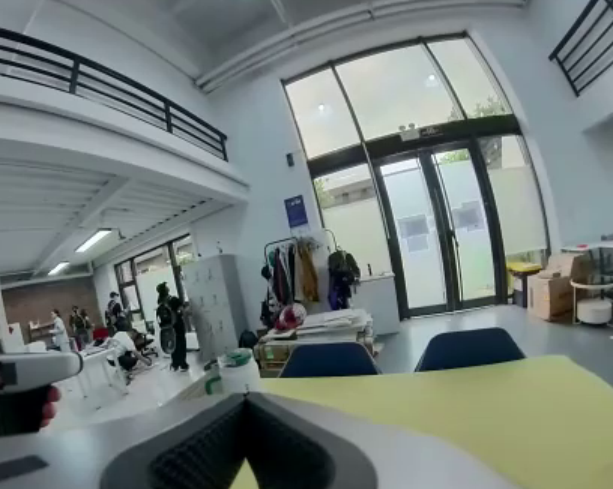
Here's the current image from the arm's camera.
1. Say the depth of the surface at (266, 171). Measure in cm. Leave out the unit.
362.2
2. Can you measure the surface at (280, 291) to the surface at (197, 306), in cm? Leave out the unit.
158.5
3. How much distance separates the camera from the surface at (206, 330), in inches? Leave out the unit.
130.6
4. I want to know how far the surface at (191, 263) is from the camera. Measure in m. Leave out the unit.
3.445
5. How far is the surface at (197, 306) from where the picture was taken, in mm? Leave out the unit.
3379
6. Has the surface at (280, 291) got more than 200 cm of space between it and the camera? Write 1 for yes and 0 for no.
1
